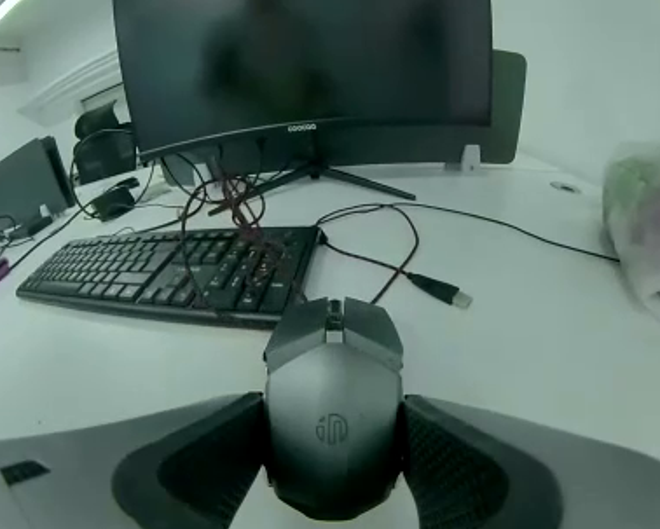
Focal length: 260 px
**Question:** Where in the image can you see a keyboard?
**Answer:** (x=168, y=269)

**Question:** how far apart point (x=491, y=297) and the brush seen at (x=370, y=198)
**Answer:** I can't tell, because I don't see any brush.

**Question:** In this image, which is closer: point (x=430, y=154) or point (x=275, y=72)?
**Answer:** Should be point (x=275, y=72).

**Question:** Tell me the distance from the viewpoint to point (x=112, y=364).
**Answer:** Approximately 17.2cm.

